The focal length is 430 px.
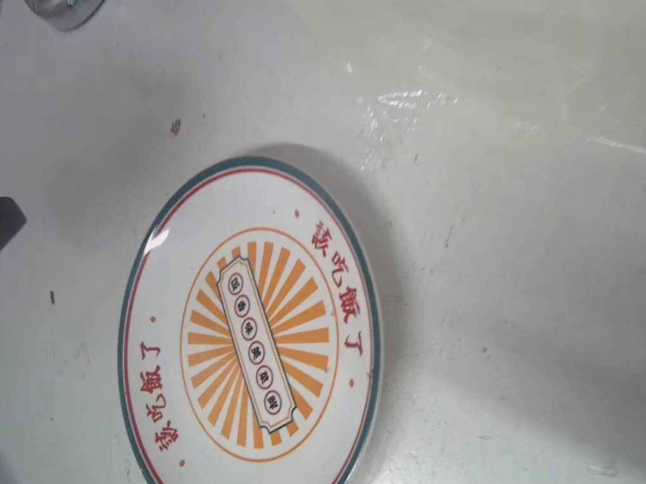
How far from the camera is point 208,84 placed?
270mm

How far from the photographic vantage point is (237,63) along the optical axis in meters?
0.26

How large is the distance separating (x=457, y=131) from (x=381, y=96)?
0.132ft

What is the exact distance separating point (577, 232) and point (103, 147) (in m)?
0.32

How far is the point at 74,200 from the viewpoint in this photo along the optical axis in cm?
34.3

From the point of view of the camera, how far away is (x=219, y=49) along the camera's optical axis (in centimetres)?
26.9

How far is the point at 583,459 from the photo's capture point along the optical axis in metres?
0.14

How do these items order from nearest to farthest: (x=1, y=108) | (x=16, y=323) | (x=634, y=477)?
(x=634, y=477)
(x=16, y=323)
(x=1, y=108)

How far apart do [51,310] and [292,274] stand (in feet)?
0.80

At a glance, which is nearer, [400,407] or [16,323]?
[400,407]

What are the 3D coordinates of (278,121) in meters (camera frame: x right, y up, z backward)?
(-0.023, 0.059, -0.233)

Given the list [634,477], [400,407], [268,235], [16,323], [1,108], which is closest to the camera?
[634,477]

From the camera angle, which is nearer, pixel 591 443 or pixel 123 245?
pixel 591 443

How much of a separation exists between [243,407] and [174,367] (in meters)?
0.06

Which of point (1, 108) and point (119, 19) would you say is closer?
point (119, 19)

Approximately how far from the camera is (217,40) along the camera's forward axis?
0.27 metres

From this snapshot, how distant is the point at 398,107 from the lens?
19.4 centimetres

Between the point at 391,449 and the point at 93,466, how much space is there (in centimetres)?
22.7

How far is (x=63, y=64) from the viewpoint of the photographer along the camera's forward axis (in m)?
0.39

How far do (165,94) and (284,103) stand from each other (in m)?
0.11

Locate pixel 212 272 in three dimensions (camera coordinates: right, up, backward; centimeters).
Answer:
(-6.1, -1.7, -24.0)

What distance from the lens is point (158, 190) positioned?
0.931 ft

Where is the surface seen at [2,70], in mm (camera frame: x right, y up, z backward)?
(-329, 163, -463)
